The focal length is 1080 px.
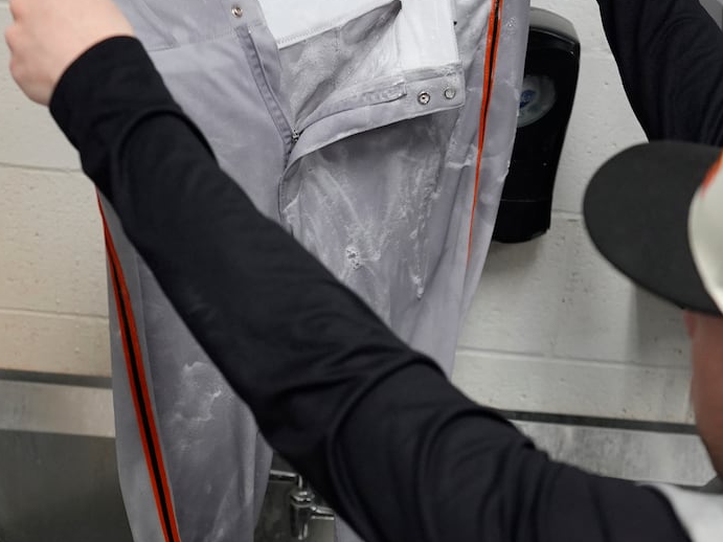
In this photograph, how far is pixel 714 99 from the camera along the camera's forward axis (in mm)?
971

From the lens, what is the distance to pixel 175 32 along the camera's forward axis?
3.12ft

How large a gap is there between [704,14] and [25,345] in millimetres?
944

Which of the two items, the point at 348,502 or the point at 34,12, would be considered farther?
the point at 34,12

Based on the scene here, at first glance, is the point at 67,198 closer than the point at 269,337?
No

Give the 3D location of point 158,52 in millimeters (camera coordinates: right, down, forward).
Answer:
(-172, -183, 930)

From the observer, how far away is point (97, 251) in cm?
139

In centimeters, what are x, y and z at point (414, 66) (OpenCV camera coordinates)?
(5, -19, 104)

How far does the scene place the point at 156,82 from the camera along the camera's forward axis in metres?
0.70

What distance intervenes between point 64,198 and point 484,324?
22.1 inches

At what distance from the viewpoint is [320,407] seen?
0.61 meters

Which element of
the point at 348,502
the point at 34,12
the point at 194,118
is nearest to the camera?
the point at 348,502

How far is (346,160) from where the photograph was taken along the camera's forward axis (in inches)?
41.9

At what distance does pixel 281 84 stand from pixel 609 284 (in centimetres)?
57

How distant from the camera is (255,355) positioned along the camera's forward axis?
622 mm

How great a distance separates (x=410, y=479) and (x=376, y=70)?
1.82 ft

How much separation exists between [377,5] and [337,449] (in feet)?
1.83

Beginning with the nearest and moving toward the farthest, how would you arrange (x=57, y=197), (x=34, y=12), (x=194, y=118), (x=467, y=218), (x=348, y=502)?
(x=348, y=502), (x=34, y=12), (x=194, y=118), (x=467, y=218), (x=57, y=197)

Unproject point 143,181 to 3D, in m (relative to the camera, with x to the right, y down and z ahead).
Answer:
(-0.13, -0.05, 0.65)

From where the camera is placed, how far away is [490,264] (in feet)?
4.51

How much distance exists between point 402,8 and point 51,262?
24.0 inches

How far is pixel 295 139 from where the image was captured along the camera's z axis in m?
1.03

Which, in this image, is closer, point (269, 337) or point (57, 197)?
point (269, 337)
